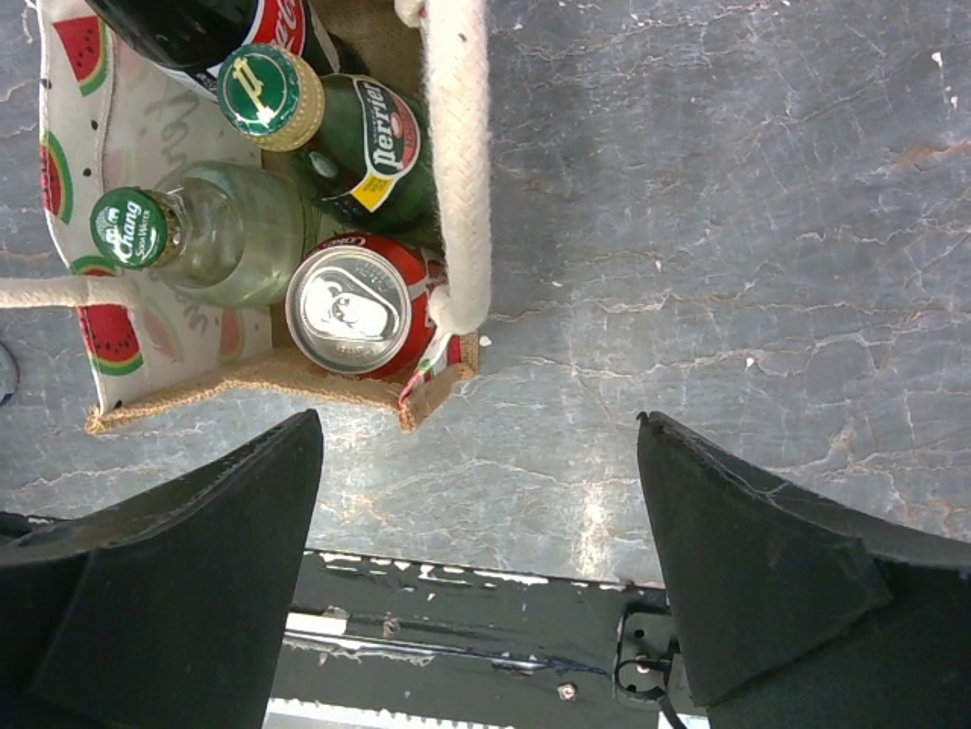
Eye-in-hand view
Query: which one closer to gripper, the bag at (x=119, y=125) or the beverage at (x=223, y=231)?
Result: The beverage.
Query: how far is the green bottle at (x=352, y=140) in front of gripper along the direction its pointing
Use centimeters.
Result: Around 11.3 centimetres.
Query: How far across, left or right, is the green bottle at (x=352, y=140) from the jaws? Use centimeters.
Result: 4.5 centimetres left.
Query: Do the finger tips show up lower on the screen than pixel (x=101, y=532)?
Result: No.
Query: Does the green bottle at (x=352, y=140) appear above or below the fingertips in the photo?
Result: Above.
